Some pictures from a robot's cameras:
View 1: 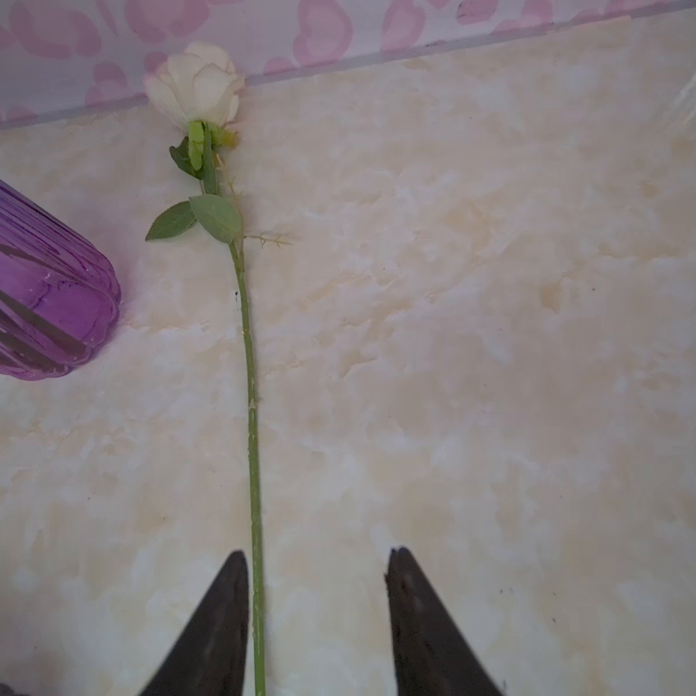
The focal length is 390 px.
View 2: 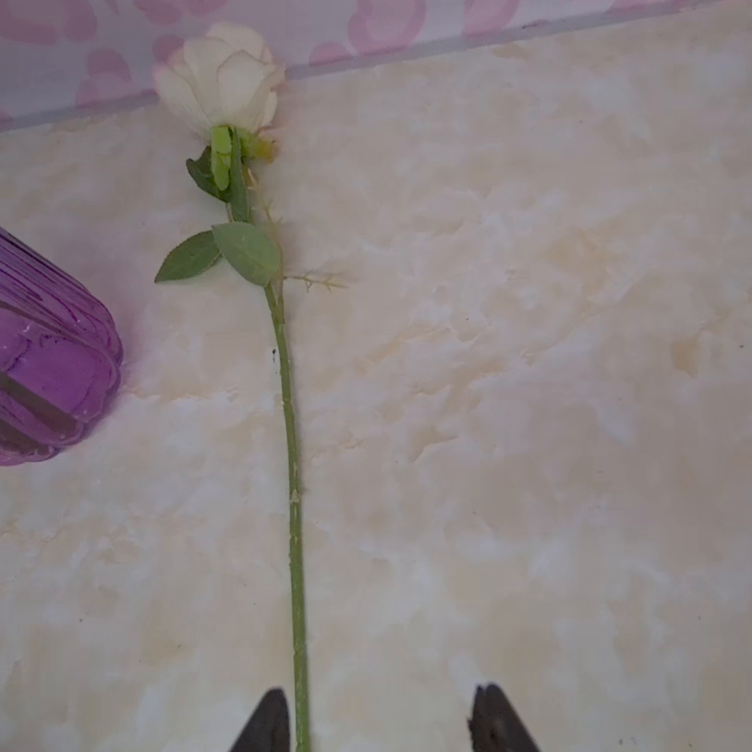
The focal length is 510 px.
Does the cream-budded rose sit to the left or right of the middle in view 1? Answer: left
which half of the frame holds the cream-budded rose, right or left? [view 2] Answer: left
